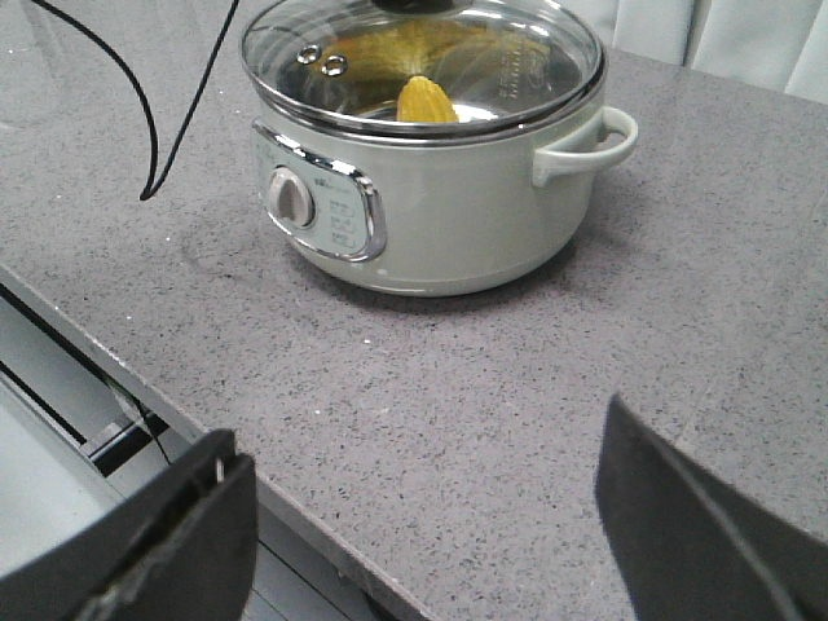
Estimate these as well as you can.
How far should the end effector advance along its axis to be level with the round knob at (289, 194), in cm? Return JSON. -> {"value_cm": 29}
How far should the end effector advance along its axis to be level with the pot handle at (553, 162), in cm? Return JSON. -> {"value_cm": 27}
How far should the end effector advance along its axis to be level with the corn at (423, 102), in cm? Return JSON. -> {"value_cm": 40}
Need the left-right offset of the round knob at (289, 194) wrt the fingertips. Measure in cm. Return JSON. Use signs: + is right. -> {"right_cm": -8}
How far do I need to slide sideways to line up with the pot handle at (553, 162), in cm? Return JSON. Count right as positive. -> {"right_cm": 8}
